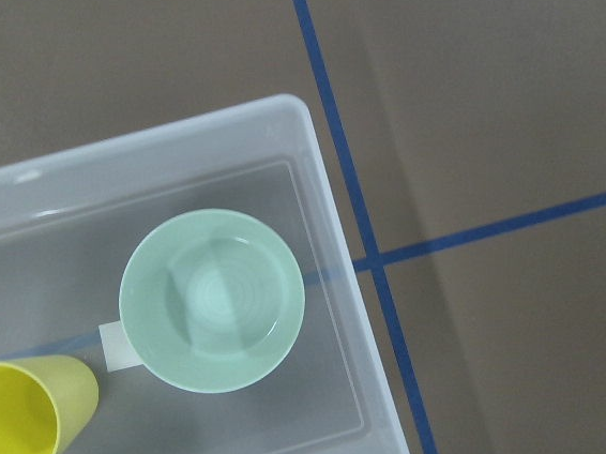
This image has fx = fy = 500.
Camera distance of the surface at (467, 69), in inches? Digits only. 15.2
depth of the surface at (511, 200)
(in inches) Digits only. 14.8
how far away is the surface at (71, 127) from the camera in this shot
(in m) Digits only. 0.386
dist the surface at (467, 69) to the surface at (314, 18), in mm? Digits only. 127
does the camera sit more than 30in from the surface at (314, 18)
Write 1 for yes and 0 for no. 0
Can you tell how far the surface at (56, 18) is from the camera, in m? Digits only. 0.395
